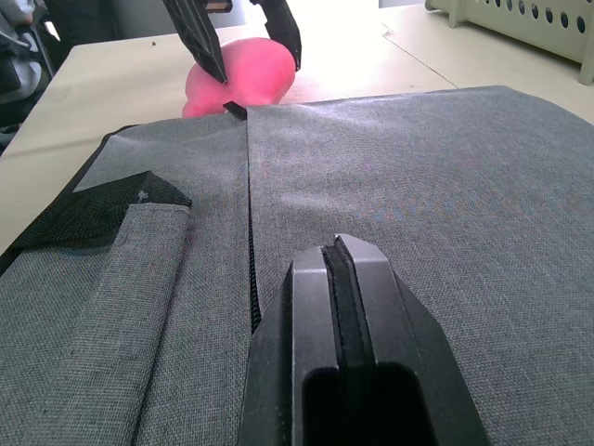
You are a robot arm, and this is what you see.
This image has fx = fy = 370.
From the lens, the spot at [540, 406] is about 7.8 centimeters away.
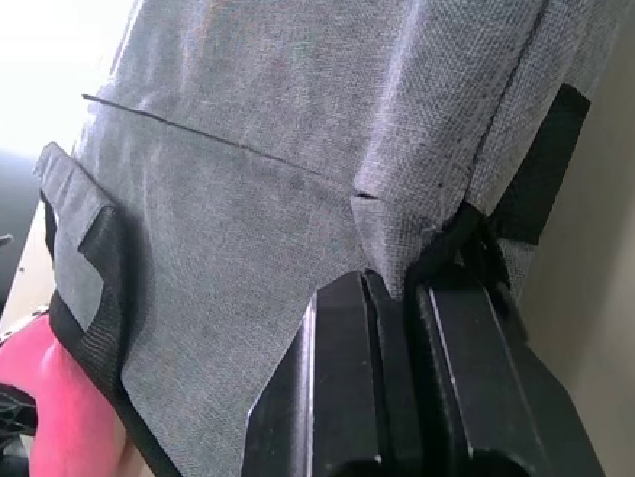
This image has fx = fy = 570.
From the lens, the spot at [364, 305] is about 7.3 centimeters away.
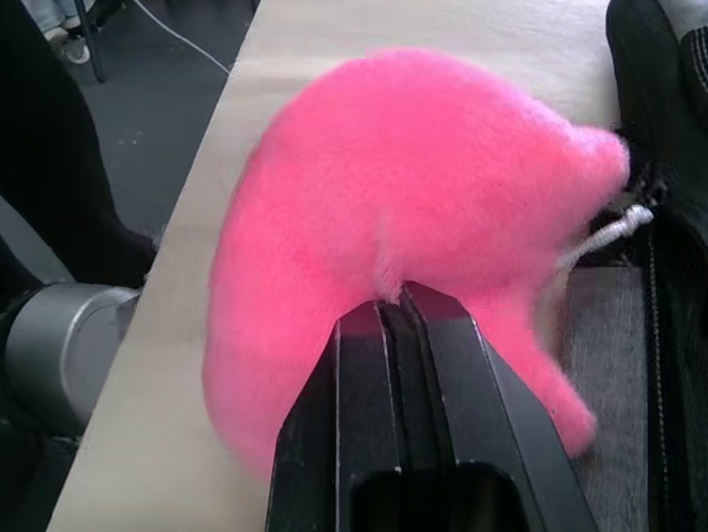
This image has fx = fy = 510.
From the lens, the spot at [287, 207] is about 9.9 centimeters away.
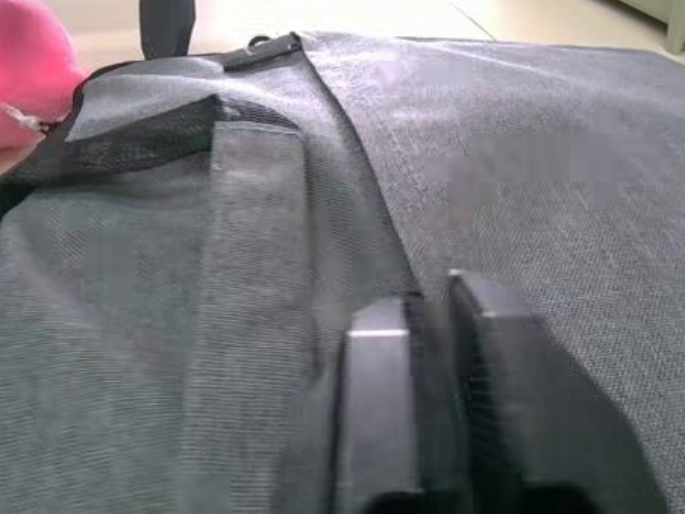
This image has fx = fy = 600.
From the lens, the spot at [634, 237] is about 12.0 centimeters away.
